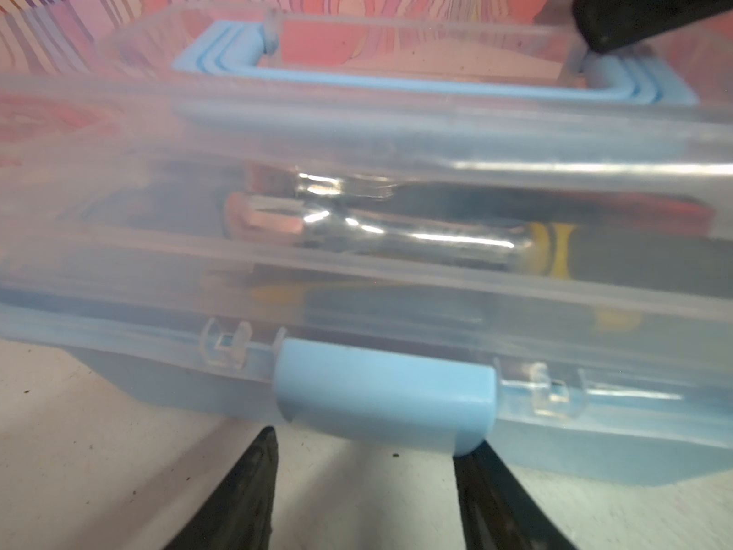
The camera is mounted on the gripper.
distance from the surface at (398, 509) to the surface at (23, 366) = 8 inches
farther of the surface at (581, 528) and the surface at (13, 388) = the surface at (13, 388)
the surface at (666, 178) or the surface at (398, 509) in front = the surface at (666, 178)
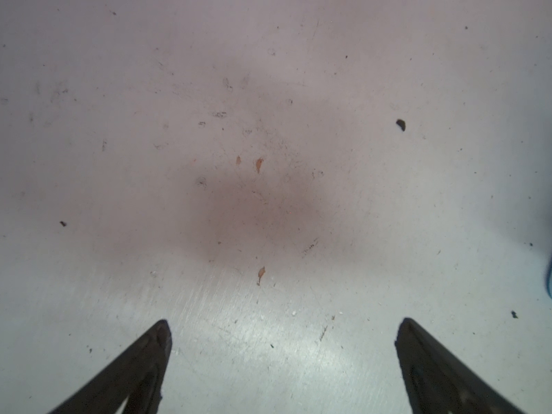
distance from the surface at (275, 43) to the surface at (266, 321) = 6 inches
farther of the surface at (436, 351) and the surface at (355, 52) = the surface at (355, 52)
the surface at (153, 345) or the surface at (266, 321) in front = the surface at (153, 345)
